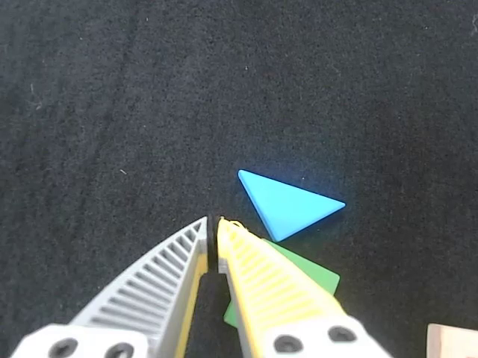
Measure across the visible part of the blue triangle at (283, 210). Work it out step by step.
True size ~ 2.5 cm
Opposite edges: (274, 241), (292, 185)
Size in the image = sqrt((292 - 274)**2 + (241 - 185)**2) = 59 px
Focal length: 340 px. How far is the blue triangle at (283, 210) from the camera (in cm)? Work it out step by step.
Depth = focal length * true size / size in the image = 340 * 2.5 / 59 = 14.4 cm
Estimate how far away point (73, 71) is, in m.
0.159
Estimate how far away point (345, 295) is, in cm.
13.9
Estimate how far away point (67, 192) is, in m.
0.145
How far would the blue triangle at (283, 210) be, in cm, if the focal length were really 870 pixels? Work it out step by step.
Depth = focal length * true size / size in the image = 870 * 2.5 / 59 = 36.9 cm
